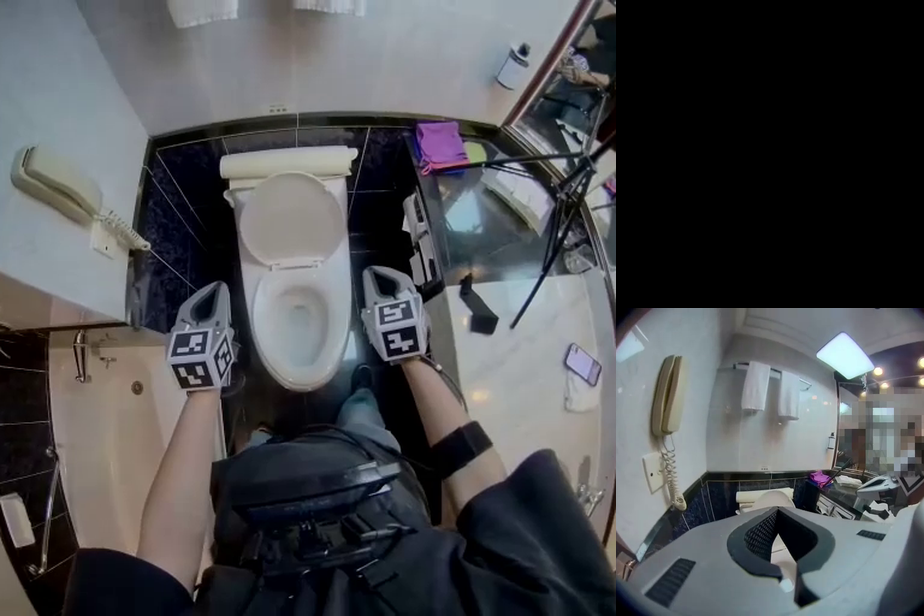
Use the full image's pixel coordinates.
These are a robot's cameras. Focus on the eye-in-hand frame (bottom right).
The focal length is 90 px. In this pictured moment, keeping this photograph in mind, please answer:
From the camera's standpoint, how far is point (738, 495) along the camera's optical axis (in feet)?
1.923

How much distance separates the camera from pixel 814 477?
76.1 cm

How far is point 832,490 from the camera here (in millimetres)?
608

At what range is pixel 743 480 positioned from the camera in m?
0.642

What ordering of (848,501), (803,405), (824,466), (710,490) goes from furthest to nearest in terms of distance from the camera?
(824,466), (803,405), (710,490), (848,501)

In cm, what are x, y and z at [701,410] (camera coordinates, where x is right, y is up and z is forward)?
(-37.7, 27.4, 39.1)

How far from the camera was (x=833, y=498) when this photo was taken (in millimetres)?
522

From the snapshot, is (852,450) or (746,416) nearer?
(746,416)

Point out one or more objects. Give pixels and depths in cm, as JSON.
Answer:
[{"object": "raised lid", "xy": [772, 499], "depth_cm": 52.3}]

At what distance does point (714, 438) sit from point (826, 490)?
882mm

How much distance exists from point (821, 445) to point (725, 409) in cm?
84.3

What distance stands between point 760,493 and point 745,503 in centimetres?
13.3

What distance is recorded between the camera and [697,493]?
416 millimetres

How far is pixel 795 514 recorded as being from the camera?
0.273ft

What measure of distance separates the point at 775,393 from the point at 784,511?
29.11 inches

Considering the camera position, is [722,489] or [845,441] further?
[845,441]

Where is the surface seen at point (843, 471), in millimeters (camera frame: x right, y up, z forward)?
(807, -114, 819)

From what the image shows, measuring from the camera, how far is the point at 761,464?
65.9 centimetres
